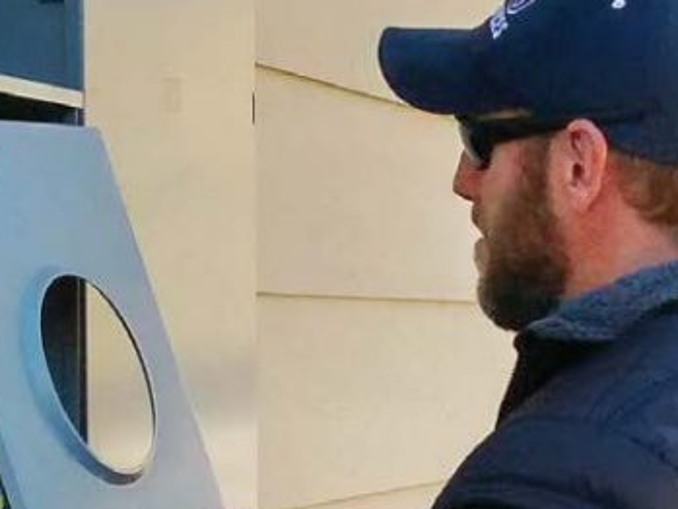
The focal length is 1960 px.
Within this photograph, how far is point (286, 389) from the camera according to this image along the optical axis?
280 centimetres

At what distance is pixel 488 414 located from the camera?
12.4 ft

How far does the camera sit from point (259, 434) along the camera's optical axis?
2714 millimetres

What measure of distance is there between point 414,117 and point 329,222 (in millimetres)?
431

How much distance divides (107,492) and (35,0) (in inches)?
22.0

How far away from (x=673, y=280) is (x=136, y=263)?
0.57m

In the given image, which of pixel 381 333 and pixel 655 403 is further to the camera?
pixel 381 333

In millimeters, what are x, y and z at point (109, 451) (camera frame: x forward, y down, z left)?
(1910, 193, 225)

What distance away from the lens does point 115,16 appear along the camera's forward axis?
209cm

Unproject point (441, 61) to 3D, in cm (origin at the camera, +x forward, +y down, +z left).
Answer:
(181, -18, -9)

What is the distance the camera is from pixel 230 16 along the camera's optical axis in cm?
241

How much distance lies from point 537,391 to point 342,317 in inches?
54.8

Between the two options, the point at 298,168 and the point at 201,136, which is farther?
the point at 298,168

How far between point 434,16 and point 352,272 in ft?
1.91

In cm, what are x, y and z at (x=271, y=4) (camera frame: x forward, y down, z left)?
(275, -35, 10)

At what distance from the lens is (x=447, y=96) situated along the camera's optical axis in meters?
1.81

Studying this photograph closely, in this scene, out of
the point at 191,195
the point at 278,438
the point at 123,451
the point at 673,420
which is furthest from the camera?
the point at 278,438

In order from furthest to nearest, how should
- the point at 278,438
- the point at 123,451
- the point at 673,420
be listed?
the point at 278,438, the point at 123,451, the point at 673,420

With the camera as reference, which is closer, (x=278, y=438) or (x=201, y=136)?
(x=201, y=136)

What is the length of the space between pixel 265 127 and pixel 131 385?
834mm

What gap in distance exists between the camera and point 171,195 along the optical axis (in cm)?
226

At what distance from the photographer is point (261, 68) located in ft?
8.90

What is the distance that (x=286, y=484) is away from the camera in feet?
9.17
